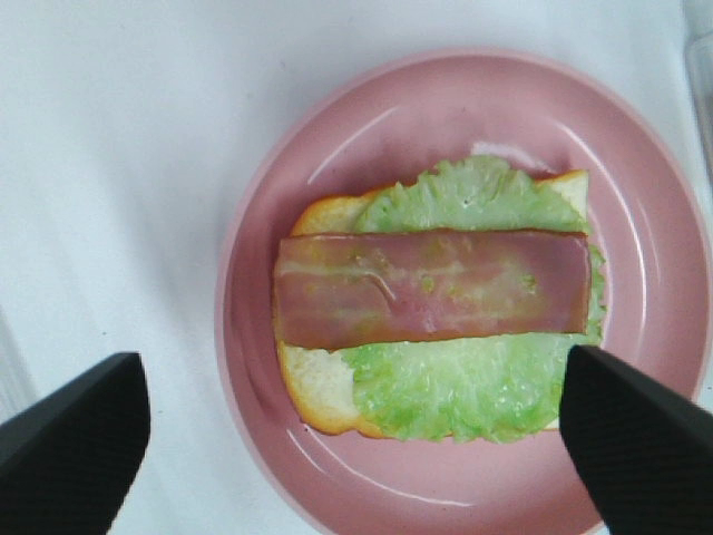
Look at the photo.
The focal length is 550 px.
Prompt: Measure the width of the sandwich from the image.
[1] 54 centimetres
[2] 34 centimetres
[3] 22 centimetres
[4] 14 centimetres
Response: 4

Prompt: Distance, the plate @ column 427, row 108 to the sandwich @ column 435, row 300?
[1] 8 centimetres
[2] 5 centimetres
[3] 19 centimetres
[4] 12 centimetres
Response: 1

